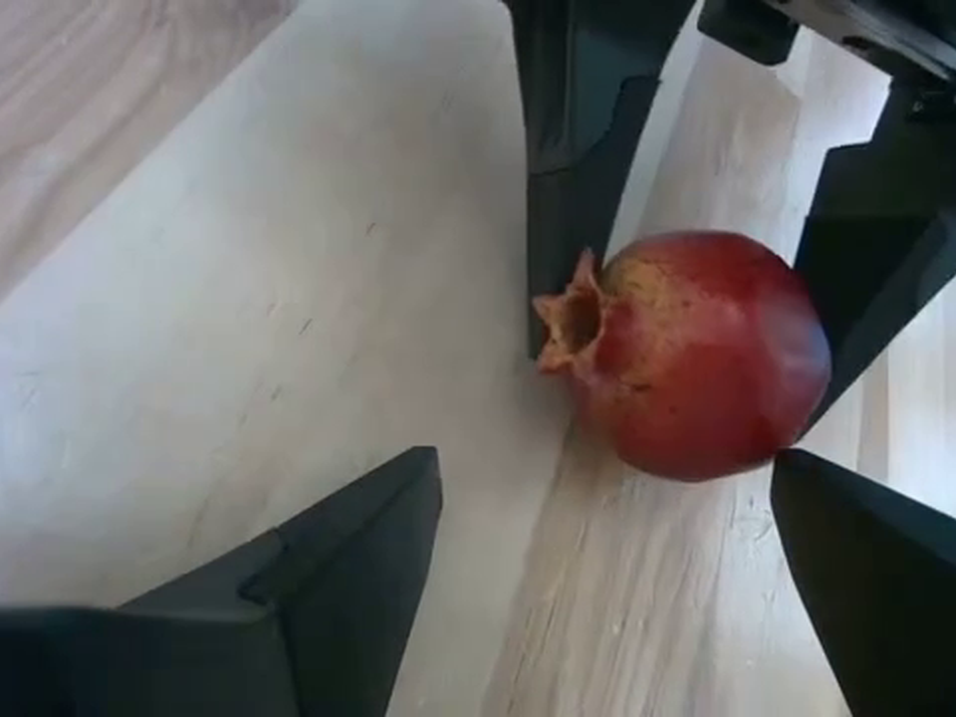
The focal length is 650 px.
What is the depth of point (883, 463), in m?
0.194
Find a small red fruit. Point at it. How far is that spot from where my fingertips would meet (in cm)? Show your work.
Where the fingertips would meet: at (618, 477), depth ≈ 11.0 cm
Small red fruit: at (688, 345), depth ≈ 10.6 cm
Forward = object depth − fingertip depth = 10.6 − 11.0 = -0.4 cm
Right of the fingertips ≈ 1.1 cm
Down from the fingertips ≈ -2.2 cm
Total distance = √(forward² + right² + down²) = √((-0.4)² + 1.1² + (-2.2)²) = 2.5 cm
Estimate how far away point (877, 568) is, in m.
0.078
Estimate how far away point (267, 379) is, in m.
0.104
